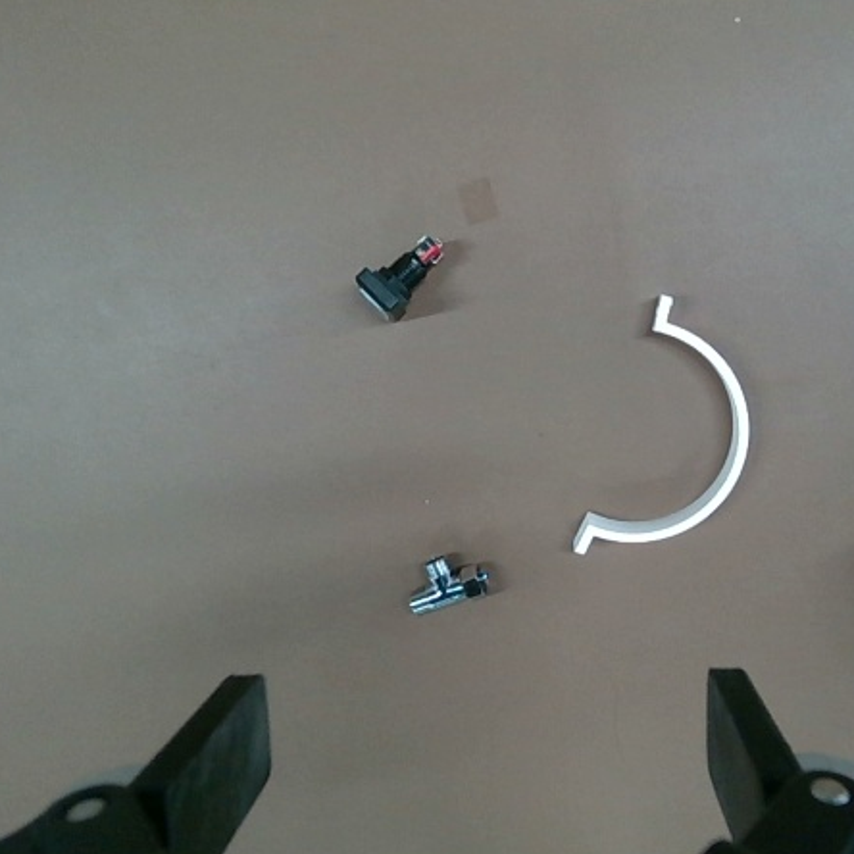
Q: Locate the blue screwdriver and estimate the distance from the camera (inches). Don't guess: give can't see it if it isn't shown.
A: can't see it
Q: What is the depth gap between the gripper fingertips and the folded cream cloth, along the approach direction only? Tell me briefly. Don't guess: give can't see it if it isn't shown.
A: can't see it
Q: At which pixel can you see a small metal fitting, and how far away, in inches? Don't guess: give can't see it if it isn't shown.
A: (449, 589), 21.5 in
